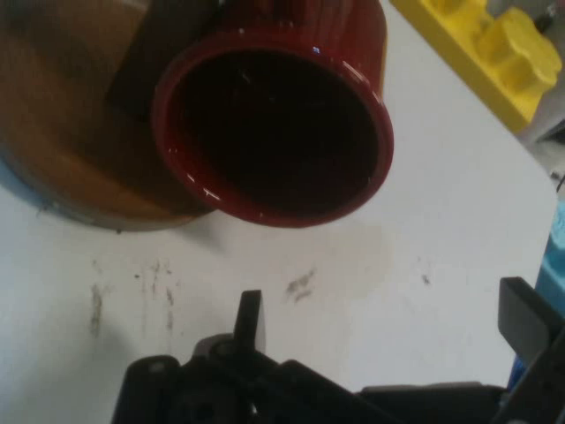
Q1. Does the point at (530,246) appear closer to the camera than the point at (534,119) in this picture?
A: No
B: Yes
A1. B

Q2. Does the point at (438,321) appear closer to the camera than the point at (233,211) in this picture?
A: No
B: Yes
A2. A

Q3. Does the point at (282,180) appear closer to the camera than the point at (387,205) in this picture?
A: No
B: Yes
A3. B

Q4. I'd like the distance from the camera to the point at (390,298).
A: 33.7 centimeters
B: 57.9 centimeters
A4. A

